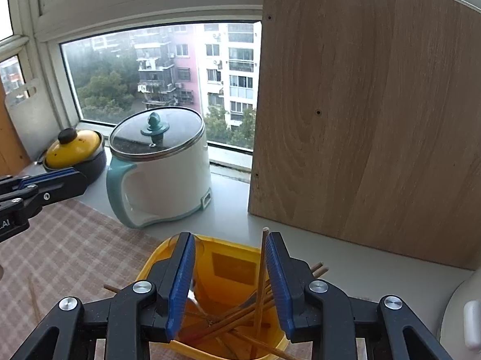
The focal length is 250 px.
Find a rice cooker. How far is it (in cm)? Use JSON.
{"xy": [158, 170], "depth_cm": 36.8}
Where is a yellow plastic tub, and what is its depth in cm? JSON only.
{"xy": [225, 267], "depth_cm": 26.9}
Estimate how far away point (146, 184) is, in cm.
37.6
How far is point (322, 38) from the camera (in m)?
0.271
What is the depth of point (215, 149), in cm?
58.7
